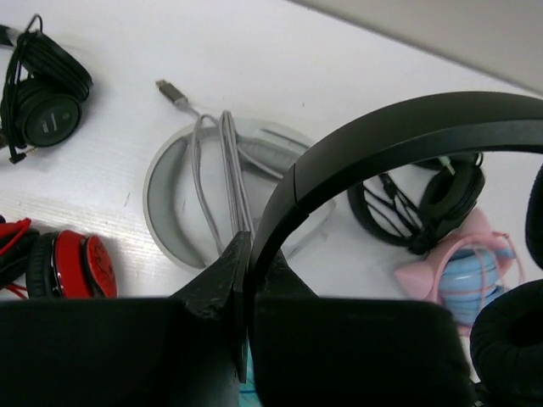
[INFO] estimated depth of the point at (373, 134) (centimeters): 7.9
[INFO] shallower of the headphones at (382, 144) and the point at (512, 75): headphones at (382, 144)
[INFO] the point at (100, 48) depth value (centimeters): 39.6
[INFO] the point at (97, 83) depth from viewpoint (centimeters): 39.1
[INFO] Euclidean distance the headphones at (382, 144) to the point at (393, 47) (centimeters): 50.3
